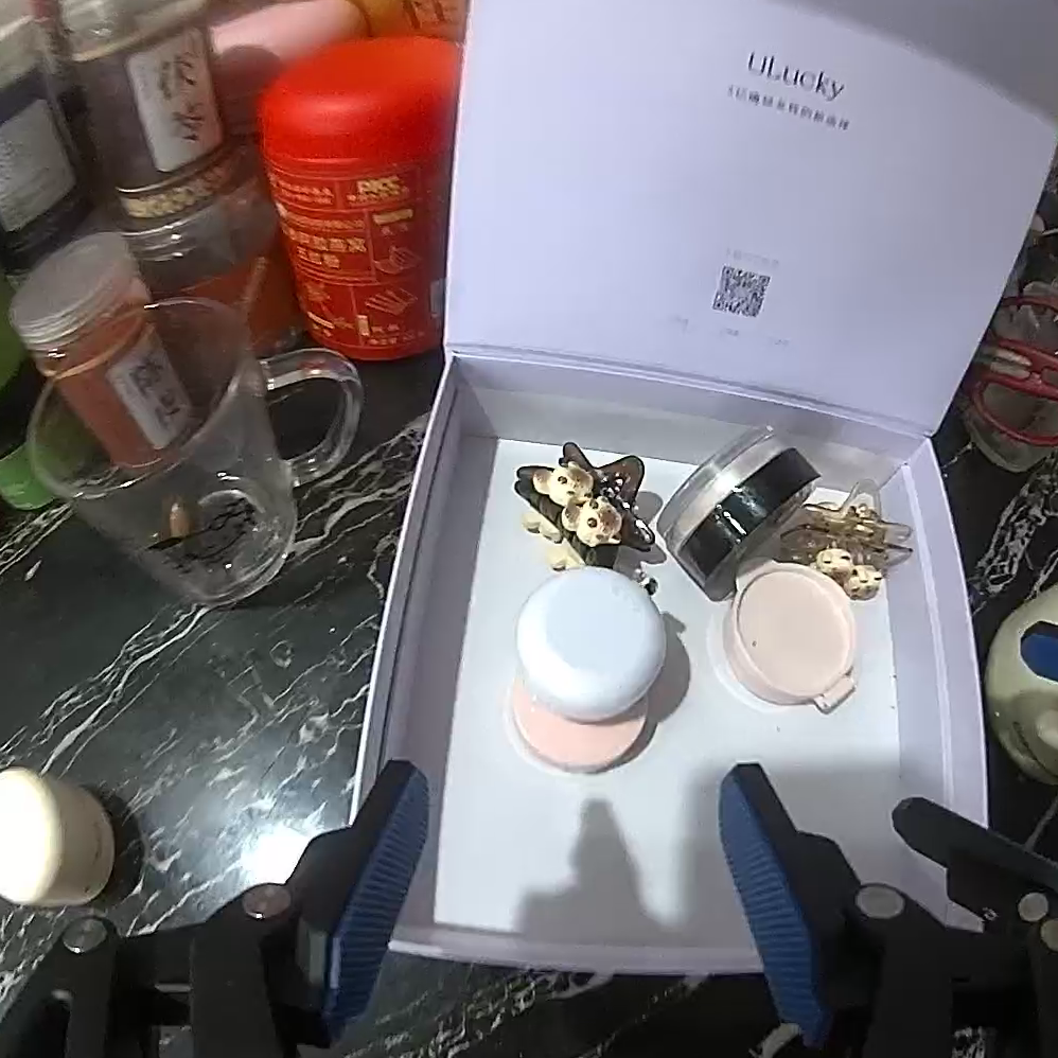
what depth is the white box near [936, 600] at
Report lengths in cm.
23.8 cm.
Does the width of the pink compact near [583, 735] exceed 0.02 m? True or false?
True.
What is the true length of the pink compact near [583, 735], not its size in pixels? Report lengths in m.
0.067 m.
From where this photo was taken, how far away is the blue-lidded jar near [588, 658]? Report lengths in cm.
19.1 cm.
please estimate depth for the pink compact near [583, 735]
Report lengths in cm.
21.5 cm.
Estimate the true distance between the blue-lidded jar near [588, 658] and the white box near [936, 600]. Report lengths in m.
0.151 m.
